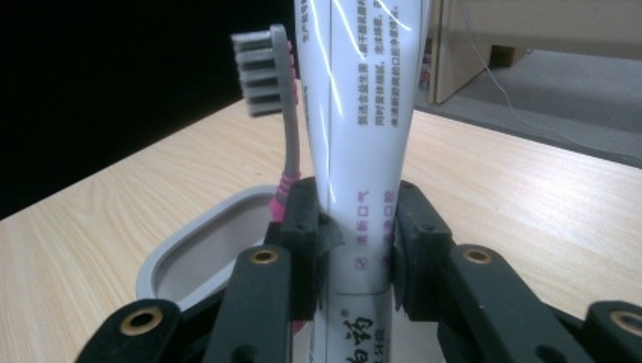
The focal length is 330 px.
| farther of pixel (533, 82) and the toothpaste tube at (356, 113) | Pixel (533, 82) |
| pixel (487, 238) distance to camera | 25.6cm |
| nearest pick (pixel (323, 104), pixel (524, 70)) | Pixel (323, 104) |
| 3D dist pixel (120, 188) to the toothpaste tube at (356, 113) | 38.8cm |
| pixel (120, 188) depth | 38.0cm |
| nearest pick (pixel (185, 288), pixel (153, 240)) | Pixel (185, 288) |
